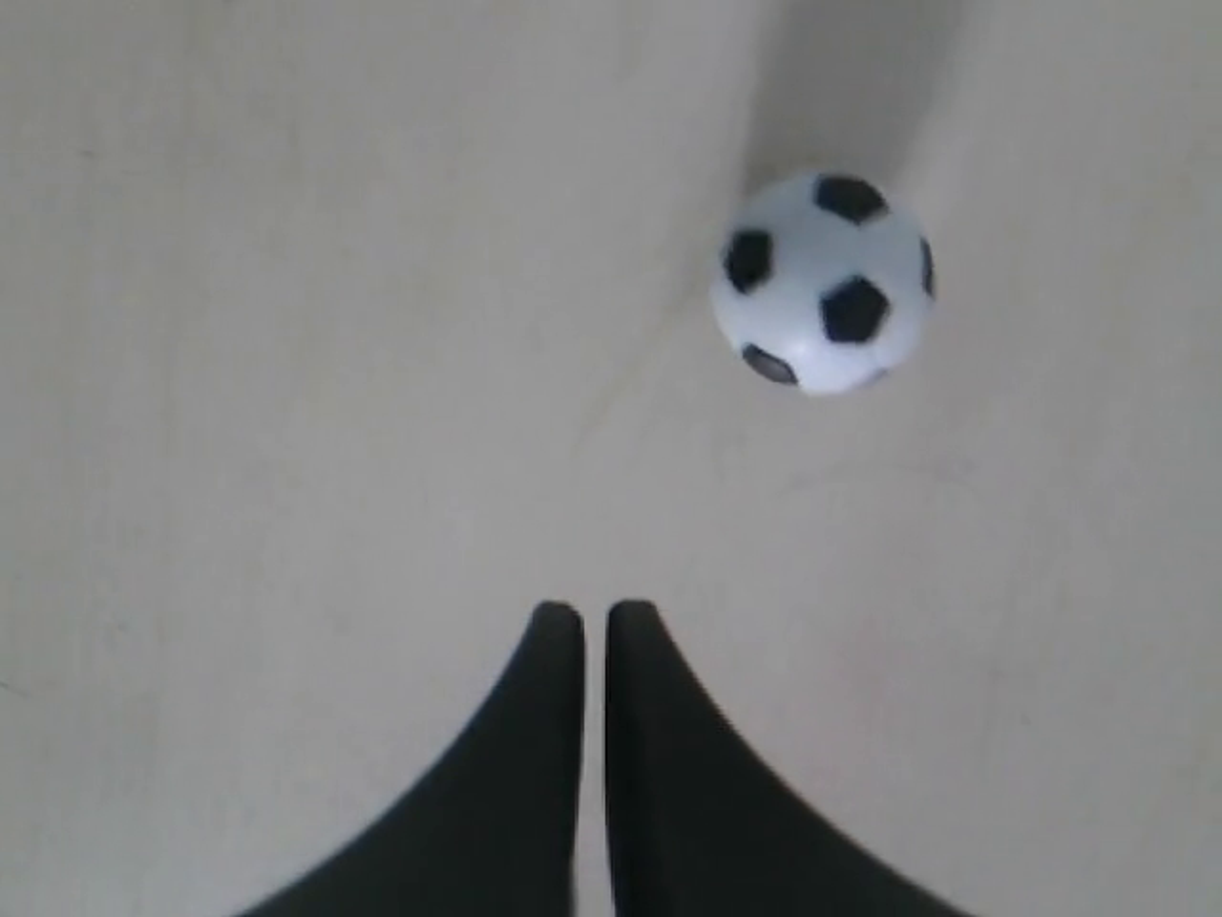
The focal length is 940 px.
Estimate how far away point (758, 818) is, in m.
0.072
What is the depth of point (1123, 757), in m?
0.214
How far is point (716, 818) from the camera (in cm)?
7.2
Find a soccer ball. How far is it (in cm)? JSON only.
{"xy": [825, 277], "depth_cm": 13.9}
